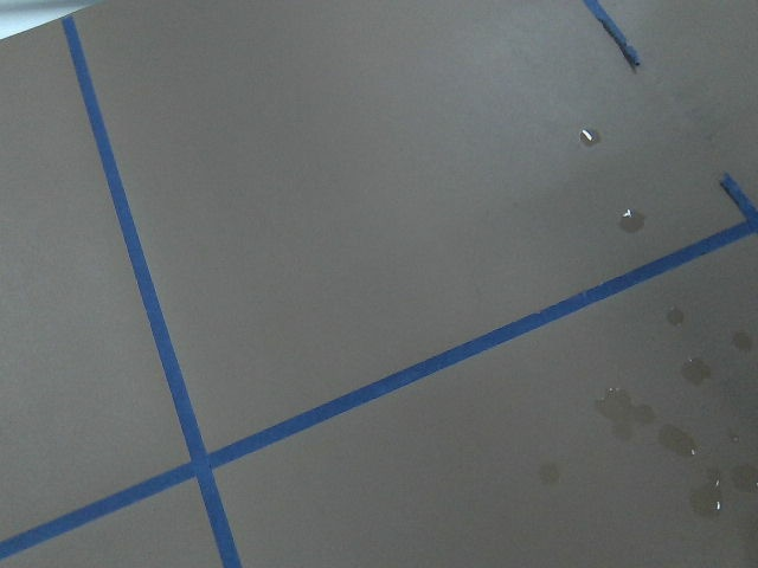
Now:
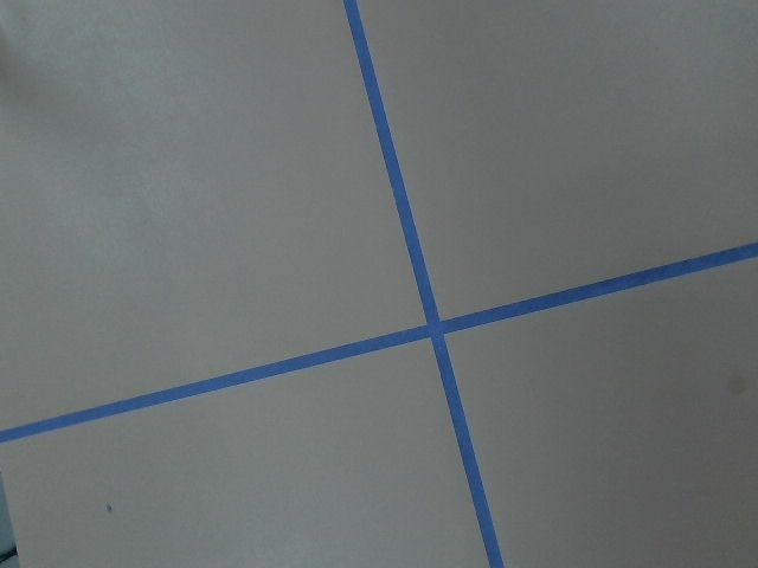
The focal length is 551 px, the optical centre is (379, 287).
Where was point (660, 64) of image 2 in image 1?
[405, 162]
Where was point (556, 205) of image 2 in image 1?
[324, 304]
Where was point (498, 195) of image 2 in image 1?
[262, 303]
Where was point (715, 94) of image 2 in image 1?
[460, 182]
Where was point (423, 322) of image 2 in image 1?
[186, 459]
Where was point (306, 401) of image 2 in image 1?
out of view
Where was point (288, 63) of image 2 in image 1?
[33, 196]
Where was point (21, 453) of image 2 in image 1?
out of view
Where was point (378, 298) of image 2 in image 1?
[131, 439]
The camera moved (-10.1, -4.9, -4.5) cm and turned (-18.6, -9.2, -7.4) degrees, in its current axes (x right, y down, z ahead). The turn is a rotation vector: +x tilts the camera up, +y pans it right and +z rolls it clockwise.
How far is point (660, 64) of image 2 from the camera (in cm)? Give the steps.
Same point in image 1: (405, 162)
Lens distortion: small
With the camera's turn undone = (405, 162) rotated by (18.6, 9.2, 7.4) degrees = (538, -43)
Parallax in x = 538 - 660 = -122 px
Pixels from centre = 538 - 379 = 159 px
Depth = (focal length · move right - pixels from centre · move ahead) / parallax = (551 · (-10.1) - 159 · (-4.5)) / (-122) = (-5565.1 - (-715.5)) / (-122) = -4849.6 / (-122) = 39.8 cm
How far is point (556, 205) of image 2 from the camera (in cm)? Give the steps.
Same point in image 1: (324, 304)
Lens distortion: small
With the camera's turn undone = (324, 304) rotated by (18.6, 9.2, 7.4) degrees = (423, 119)
Parallax in x = 423 - 556 = -133 px
Pixels from centre = 423 - 379 = 44 px
Depth = (focal length · move right - pixels from centre · move ahead) / parallax = (551 · (-10.1) - 44 · (-4.5)) / (-133) = (-5565.1 - (-198)) / (-133) = -5367.1 / (-133) = 40.4 cm
